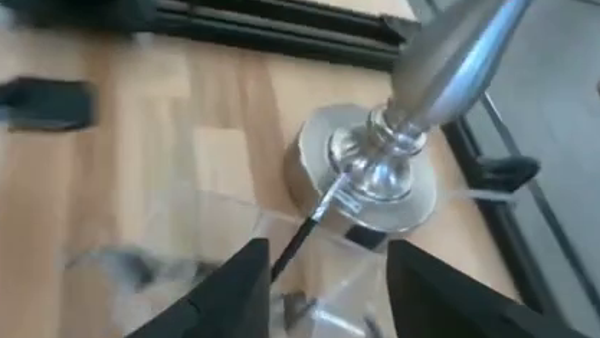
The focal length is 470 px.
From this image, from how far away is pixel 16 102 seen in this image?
0.185 meters

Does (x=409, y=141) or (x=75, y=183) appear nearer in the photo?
(x=75, y=183)

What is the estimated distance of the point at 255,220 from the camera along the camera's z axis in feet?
1.120

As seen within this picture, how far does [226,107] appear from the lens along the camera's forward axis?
15.62 inches

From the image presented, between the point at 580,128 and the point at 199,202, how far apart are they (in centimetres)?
284.9

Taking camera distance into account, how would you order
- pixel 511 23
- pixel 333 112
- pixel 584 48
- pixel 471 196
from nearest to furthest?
pixel 511 23
pixel 333 112
pixel 471 196
pixel 584 48

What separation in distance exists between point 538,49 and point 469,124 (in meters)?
2.964

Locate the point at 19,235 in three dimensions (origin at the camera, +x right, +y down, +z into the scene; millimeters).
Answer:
(-168, 40, 270)

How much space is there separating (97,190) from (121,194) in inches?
0.63

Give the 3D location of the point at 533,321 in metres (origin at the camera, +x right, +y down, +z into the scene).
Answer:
(0.033, 0.022, 0.067)

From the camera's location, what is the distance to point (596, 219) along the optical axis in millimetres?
2215

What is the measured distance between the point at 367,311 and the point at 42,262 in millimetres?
216

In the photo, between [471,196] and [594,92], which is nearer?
[471,196]

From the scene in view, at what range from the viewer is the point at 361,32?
526mm

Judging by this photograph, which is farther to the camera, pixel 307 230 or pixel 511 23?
pixel 307 230

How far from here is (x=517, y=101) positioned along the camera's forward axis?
257.3 centimetres

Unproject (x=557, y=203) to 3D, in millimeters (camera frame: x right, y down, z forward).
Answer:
(1188, 160, 2180)

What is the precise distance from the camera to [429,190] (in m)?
0.379

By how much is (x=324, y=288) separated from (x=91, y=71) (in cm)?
24.6

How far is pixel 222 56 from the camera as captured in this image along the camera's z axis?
0.430 m

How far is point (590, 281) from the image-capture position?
1943 mm

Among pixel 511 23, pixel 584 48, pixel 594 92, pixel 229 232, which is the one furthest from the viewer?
pixel 584 48

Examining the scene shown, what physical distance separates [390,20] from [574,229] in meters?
1.978
